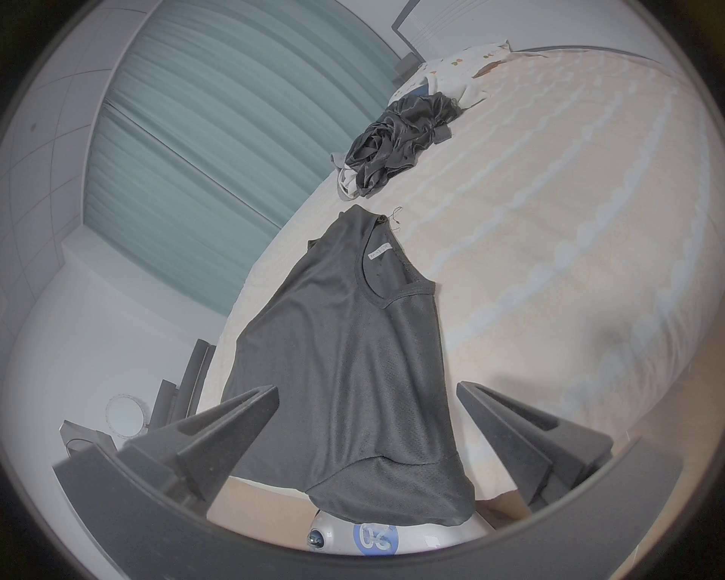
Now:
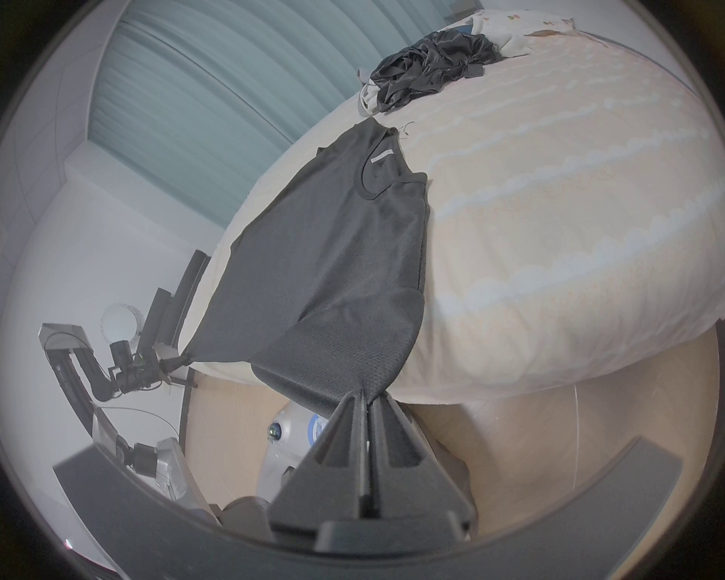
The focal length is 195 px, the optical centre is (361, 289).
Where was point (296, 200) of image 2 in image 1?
[296, 303]
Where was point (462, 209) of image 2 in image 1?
[491, 322]
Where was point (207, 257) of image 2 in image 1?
[211, 346]
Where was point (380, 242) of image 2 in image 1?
[409, 371]
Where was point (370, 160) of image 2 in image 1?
[368, 255]
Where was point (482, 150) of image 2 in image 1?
[489, 236]
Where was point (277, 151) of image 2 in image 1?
[266, 237]
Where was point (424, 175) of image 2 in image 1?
[435, 278]
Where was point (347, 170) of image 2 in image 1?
[345, 270]
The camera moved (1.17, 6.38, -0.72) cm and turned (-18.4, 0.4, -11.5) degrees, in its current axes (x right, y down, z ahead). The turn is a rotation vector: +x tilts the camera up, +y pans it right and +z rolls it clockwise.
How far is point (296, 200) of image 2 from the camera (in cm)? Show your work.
Match in image 1: (296, 303)
Lens distortion: too large to triangulate
Depth ≈ 36.9 cm
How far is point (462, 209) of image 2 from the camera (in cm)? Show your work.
Match in image 1: (491, 322)
Lens distortion: too large to triangulate
Depth ≈ 13.7 cm
